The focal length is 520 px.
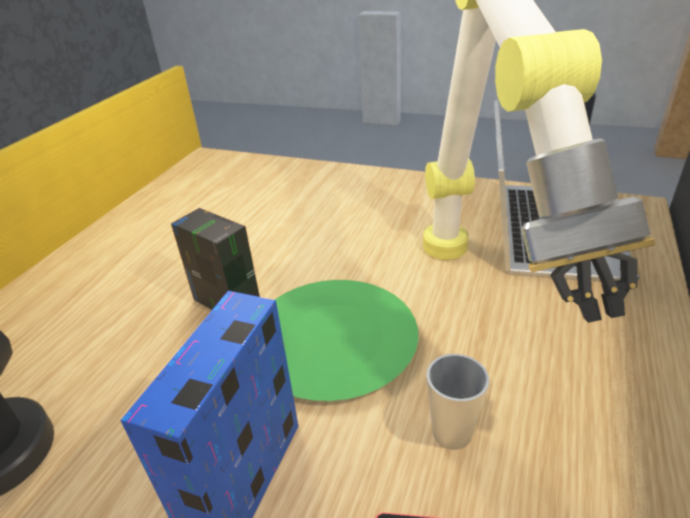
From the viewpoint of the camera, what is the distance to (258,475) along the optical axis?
0.565 m

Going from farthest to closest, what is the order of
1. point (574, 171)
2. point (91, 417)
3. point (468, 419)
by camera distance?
point (91, 417) > point (468, 419) > point (574, 171)

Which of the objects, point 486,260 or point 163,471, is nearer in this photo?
point 163,471

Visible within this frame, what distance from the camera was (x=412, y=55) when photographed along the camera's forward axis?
3.570m

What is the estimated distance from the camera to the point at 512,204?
105.0 cm

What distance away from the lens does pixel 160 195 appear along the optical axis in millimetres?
1203

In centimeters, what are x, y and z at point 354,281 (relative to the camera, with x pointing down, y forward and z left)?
(3.9, 87.4, -1.7)

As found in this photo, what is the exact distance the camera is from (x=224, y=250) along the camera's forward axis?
755 millimetres

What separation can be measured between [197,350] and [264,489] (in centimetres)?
20.8

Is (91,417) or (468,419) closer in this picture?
(468,419)

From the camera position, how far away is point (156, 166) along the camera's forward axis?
4.180 ft

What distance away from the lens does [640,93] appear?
10.668 ft

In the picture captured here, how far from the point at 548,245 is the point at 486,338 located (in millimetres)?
337

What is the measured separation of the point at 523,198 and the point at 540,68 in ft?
2.207

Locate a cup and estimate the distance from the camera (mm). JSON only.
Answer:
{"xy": [454, 412], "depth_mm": 570}

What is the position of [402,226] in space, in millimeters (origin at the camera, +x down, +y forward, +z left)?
(-64, 1031, -114)

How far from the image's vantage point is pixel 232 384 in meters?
0.478

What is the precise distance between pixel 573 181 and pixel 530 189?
70.1 centimetres
